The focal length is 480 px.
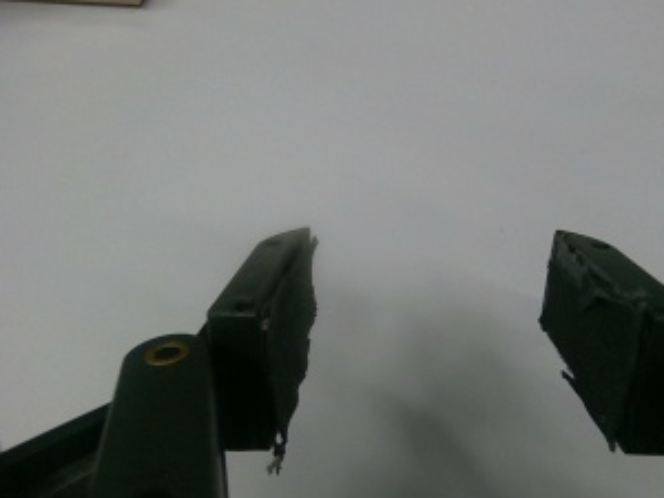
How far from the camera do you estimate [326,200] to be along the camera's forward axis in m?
0.184

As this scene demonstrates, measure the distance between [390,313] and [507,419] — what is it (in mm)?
47

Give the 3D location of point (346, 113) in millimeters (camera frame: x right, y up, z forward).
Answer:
(7, 59, 212)

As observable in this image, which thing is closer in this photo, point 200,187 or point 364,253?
point 364,253

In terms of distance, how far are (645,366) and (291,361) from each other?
5.5 centimetres

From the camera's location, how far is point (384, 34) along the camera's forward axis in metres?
0.247

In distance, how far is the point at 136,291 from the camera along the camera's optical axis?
0.544 ft

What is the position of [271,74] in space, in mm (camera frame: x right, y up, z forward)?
(-28, 83, 230)

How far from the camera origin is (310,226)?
0.177m

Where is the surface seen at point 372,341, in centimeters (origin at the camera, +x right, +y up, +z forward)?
(1.3, -2.9, 15.0)

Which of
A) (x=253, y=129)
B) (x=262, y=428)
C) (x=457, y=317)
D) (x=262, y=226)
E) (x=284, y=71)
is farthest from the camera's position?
(x=284, y=71)

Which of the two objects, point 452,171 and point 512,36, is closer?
point 452,171

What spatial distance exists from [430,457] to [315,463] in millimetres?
31

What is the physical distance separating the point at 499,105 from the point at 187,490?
207 mm

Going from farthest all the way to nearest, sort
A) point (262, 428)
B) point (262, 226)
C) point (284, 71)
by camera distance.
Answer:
point (284, 71), point (262, 226), point (262, 428)

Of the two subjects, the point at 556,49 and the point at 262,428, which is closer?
the point at 262,428

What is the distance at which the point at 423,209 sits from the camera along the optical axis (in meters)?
0.180

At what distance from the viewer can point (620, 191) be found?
18.0cm

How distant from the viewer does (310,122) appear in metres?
0.210

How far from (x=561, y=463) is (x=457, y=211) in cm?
9.1

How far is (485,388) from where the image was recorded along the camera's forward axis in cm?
14.0

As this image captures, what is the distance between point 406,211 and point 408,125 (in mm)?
49

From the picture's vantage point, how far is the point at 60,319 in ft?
0.530
